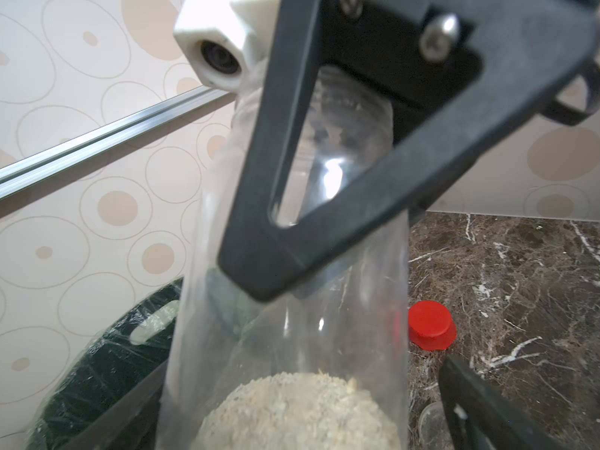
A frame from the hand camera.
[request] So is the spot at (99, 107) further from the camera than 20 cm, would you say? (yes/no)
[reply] yes
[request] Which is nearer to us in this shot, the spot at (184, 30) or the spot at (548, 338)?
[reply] spot at (184, 30)
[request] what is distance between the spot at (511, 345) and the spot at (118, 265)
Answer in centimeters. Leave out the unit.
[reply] 64.8
